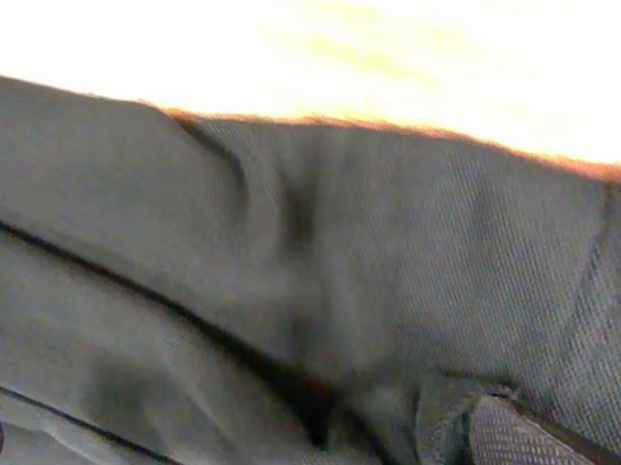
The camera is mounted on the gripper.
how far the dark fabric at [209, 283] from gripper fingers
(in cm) It's 3.9 cm.
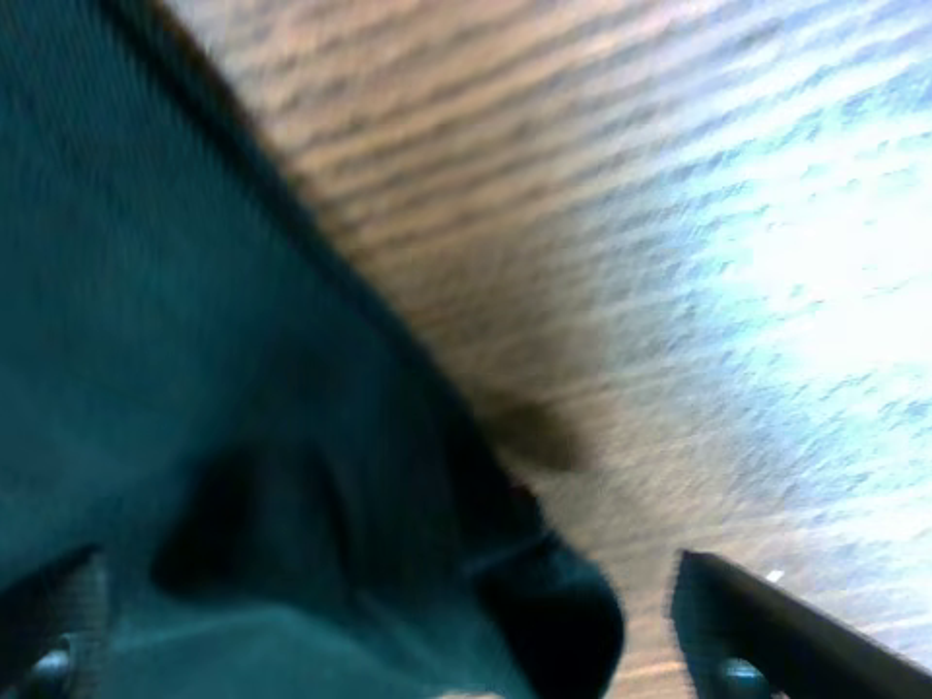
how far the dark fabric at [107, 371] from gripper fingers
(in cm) It's 5.5 cm.
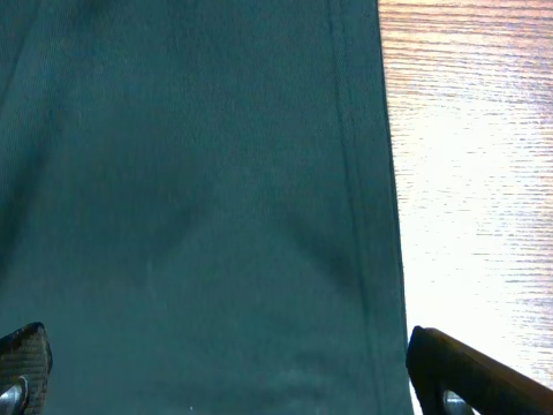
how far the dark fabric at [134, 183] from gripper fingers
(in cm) It's 11.6 cm.
